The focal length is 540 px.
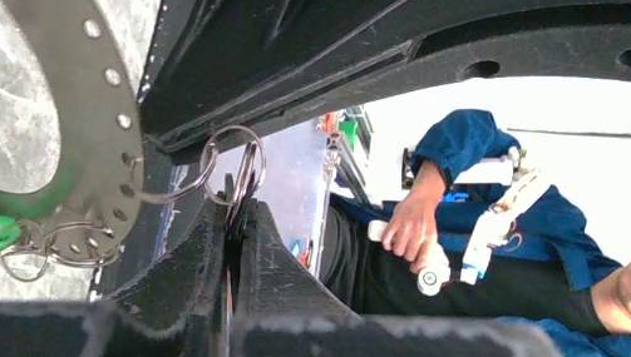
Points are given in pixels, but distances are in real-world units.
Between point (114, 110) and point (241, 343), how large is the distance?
103mm

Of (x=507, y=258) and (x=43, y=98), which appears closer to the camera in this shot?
(x=43, y=98)

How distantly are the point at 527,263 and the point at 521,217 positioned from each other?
0.09 metres

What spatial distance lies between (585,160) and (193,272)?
8.841 feet

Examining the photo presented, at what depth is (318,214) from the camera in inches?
32.73

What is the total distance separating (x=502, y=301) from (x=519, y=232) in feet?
0.45

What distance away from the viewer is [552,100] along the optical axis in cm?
237.8

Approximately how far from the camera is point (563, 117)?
2492mm

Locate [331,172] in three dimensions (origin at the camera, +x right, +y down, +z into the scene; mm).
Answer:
(24, -11, 882)

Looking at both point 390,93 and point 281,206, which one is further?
point 281,206

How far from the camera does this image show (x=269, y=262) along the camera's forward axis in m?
0.10

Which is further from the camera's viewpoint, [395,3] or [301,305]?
[395,3]

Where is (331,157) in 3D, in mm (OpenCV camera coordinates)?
(24, -35, 871)

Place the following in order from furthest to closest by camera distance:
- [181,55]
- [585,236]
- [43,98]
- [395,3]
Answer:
[585,236], [43,98], [181,55], [395,3]

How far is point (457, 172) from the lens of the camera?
1.08 m

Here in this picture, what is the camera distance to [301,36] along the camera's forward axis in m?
0.12

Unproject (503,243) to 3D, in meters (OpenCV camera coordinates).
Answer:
(0.360, 0.124, 1.090)

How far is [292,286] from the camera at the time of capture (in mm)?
88

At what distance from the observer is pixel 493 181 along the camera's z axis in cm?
114.2

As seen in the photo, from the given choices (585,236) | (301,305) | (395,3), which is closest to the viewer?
(301,305)

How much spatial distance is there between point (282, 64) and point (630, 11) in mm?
71

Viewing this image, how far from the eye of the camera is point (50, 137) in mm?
278

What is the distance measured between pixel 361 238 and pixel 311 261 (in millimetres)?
428
